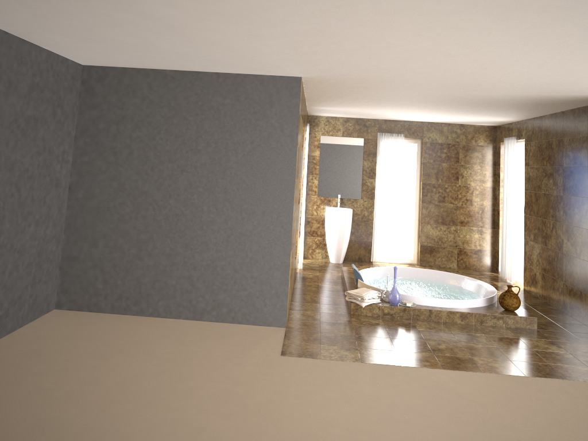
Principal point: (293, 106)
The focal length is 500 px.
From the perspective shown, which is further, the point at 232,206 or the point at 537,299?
the point at 537,299

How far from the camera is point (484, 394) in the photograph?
144 inches

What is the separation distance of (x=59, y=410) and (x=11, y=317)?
156 cm

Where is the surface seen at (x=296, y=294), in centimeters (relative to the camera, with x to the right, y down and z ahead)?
(2, 233, 613)

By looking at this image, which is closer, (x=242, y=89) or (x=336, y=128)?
(x=242, y=89)

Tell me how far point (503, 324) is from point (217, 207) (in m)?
3.33

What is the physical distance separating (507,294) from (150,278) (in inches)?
153

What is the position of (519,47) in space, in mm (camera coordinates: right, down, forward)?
(1574, -412, 3465)

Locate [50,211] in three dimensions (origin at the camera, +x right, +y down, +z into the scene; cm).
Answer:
(-235, 101, 480)

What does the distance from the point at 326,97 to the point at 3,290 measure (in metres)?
4.08

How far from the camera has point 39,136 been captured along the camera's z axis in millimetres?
4529

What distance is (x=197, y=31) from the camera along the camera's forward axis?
359 centimetres

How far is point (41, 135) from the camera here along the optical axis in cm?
457

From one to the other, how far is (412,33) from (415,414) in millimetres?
2524

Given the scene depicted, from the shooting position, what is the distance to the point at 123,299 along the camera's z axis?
4962mm

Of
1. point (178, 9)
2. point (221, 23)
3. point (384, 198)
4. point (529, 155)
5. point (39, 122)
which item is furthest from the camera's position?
point (384, 198)

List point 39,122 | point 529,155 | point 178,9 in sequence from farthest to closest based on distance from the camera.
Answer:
point 529,155
point 39,122
point 178,9

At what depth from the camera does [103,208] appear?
508 centimetres

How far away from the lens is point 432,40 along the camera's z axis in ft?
11.3

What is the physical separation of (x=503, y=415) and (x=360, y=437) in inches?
43.1

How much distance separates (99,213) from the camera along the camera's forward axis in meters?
5.08

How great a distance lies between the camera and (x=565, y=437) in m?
3.11

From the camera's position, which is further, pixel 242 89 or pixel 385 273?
pixel 385 273
